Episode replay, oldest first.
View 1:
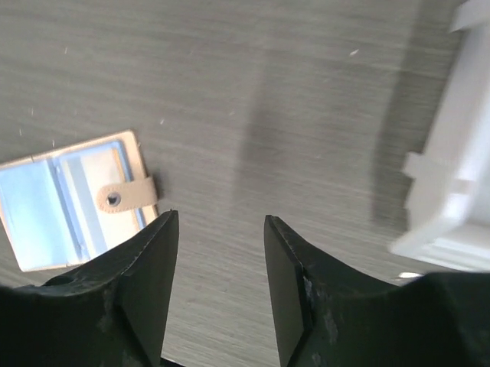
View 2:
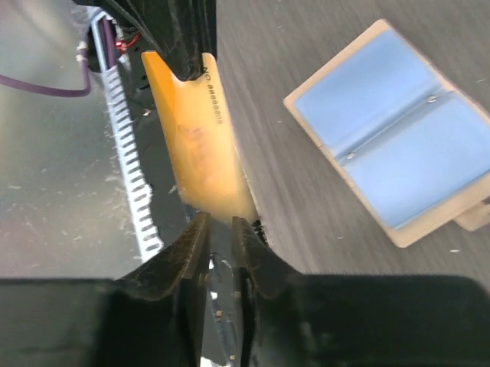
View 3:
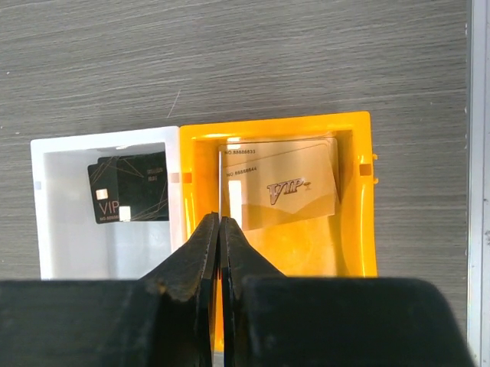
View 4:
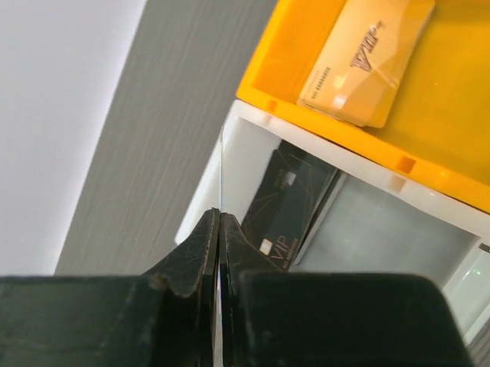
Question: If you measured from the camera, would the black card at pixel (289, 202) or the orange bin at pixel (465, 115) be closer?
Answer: orange bin

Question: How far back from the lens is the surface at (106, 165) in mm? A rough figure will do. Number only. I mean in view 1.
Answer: 268

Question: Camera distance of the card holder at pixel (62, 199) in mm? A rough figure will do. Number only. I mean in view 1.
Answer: 281

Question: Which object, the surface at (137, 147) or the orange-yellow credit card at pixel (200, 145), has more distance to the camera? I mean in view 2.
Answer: surface at (137, 147)

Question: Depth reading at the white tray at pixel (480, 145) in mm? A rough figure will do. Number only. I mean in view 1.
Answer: 151

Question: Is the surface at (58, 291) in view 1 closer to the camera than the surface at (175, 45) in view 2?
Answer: Yes.

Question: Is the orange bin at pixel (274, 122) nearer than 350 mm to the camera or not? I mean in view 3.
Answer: Yes.

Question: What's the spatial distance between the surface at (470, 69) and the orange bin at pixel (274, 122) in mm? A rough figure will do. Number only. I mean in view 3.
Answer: 171

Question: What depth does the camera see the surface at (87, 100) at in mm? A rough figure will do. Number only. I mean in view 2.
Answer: 400

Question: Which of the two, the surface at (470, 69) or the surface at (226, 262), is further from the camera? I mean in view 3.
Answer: surface at (470, 69)

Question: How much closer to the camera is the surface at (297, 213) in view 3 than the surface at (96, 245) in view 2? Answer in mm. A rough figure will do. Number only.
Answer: 101

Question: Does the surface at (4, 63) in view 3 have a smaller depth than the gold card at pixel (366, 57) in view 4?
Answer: No.

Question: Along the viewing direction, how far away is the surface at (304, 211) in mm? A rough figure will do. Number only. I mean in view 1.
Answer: 251

